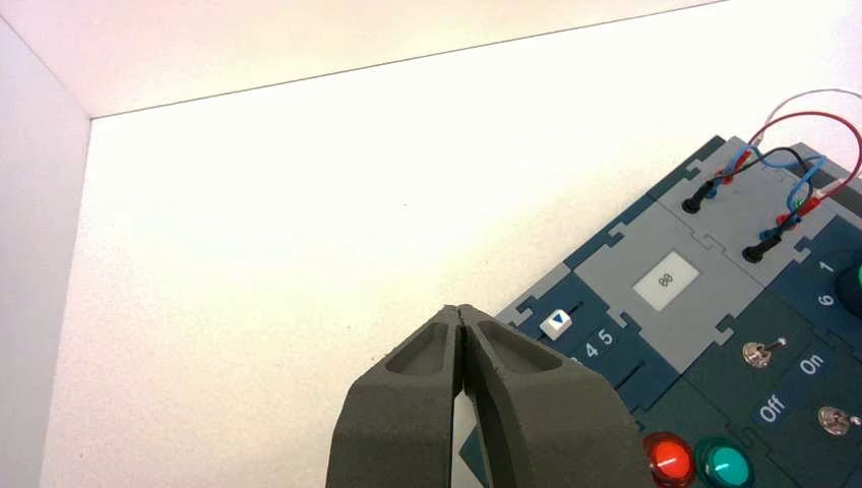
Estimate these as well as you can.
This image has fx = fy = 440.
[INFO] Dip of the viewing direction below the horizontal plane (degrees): 62
